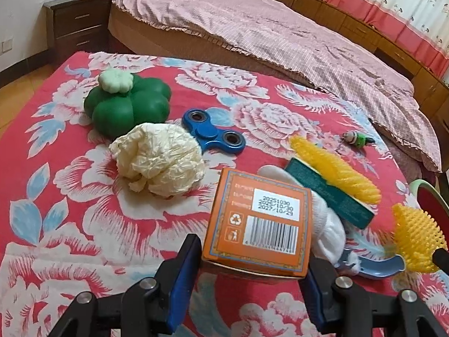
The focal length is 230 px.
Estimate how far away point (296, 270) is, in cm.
8.4
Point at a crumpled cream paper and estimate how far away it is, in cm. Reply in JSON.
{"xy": [158, 162], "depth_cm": 14.6}
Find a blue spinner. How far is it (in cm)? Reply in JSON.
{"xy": [212, 130], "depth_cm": 21.5}
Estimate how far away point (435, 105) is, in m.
1.83
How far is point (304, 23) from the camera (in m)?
1.41
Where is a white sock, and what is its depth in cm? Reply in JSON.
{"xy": [329, 228], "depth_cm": 15.5}
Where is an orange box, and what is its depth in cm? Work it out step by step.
Position in the image: (258, 218)
Endpoints: (210, 213), (311, 237)
Size in pixels = sqrt((311 - 210)^2 + (237 - 213)^2) = 104 px
Physical size ≈ 4.4 cm
Distance from the camera = focal length * physical size / size in pixels = 230 * 4.4 / 104 = 9.7 cm
